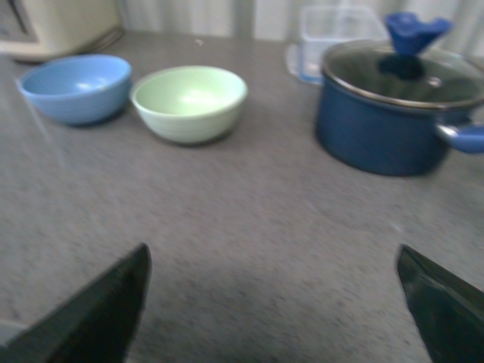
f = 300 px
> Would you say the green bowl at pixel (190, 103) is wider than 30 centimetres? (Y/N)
N
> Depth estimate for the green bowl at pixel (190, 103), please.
around 40.8 centimetres
